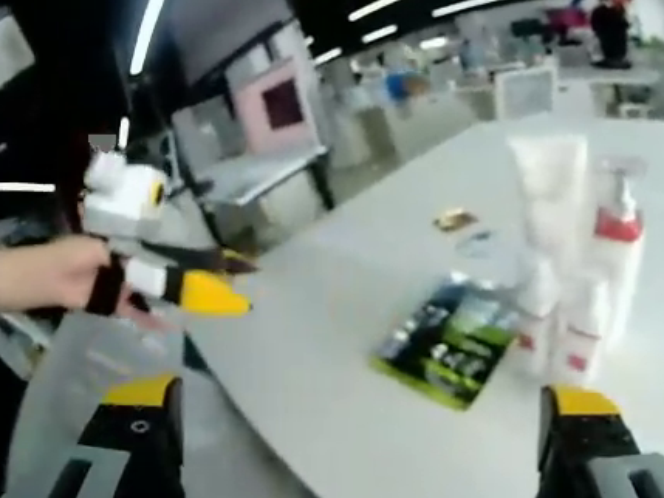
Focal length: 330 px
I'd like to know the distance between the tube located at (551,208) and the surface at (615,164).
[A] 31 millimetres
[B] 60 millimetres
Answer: B
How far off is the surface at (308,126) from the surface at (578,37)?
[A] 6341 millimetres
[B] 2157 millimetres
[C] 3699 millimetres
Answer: C
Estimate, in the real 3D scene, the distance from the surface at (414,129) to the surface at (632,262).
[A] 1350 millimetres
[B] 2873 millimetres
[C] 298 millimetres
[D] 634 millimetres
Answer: B
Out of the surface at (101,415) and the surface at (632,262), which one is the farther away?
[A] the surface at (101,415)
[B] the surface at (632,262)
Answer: B
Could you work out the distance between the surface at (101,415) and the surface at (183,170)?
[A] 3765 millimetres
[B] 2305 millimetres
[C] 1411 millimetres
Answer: C
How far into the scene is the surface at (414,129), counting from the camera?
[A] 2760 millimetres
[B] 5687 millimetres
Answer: A
